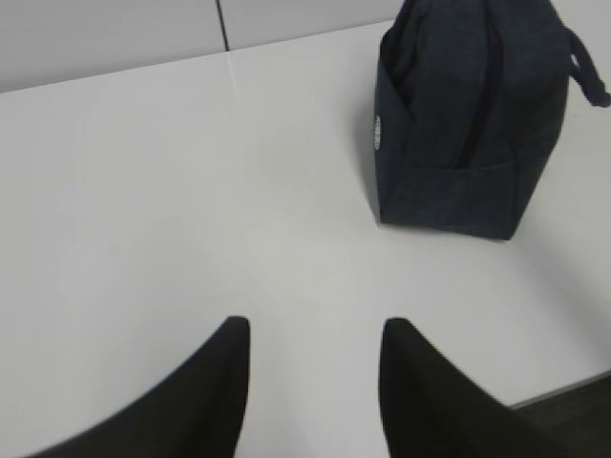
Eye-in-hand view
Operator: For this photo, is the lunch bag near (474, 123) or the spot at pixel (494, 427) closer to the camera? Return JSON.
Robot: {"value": "spot at pixel (494, 427)"}
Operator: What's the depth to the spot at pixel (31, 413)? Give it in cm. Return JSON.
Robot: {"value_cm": 37.0}
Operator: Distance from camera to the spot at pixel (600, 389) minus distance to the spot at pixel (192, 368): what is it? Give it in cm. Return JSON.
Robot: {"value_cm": 28.7}
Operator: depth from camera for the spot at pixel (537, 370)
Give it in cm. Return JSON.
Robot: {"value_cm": 37.4}
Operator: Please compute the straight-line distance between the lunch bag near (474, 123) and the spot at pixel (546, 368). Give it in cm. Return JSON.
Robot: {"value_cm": 20.2}
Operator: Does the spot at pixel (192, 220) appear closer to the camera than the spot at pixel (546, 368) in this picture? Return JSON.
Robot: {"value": false}
